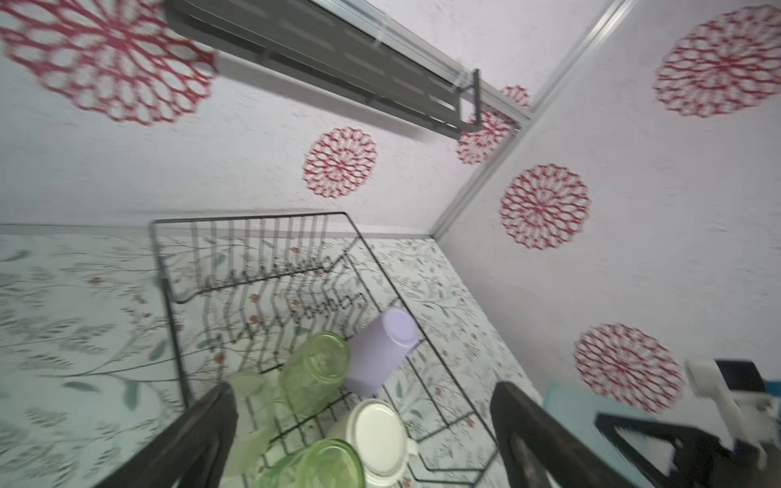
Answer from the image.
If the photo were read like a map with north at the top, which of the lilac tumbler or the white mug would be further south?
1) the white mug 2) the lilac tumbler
1
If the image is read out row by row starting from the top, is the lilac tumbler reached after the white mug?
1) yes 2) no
2
